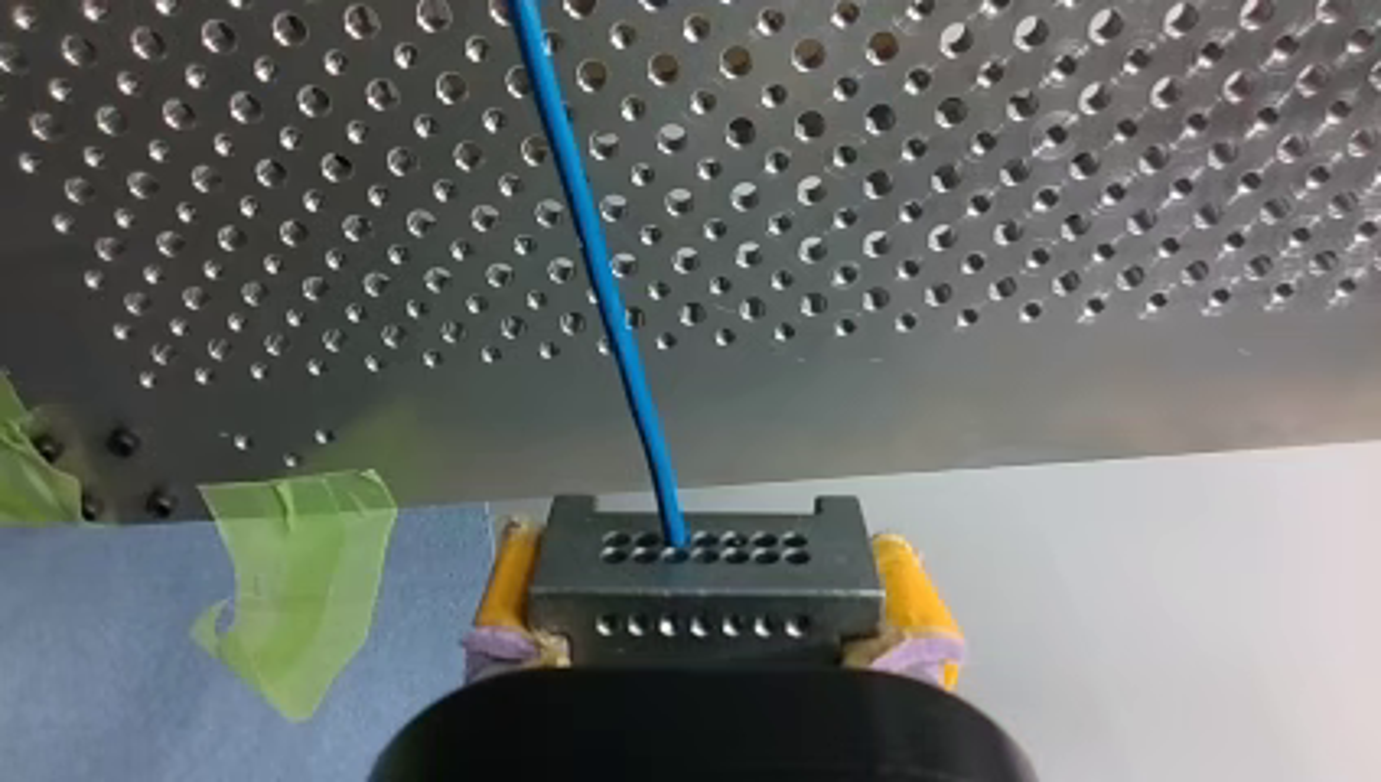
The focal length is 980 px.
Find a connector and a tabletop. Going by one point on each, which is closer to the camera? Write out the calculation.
Connector: at (701, 575), depth ~ 11.5 cm
Tabletop: at (1144, 584), depth ~ 58.5 cm
Depths: 11.5 < 58.5
Closer: connector
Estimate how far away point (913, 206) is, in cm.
30.1
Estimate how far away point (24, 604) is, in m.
0.501
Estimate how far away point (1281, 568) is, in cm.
57.5
